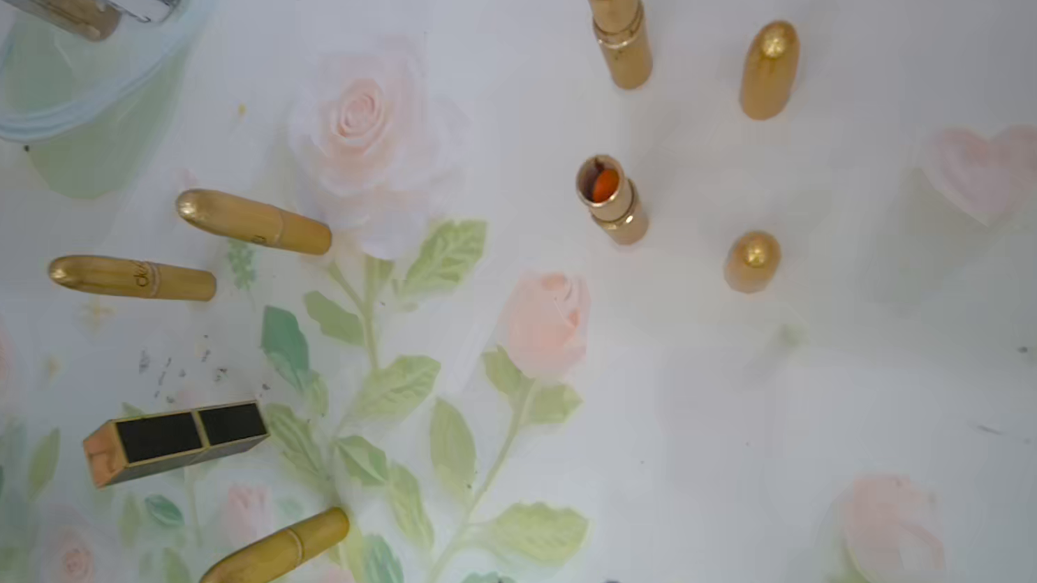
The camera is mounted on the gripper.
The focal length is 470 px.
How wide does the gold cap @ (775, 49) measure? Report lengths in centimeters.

1.8cm wide.

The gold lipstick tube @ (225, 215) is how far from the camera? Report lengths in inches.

Its depth is about 8.2in.

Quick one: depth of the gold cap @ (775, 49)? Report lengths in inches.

6.3in.

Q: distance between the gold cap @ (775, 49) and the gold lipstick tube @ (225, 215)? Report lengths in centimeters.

23.0cm or so.

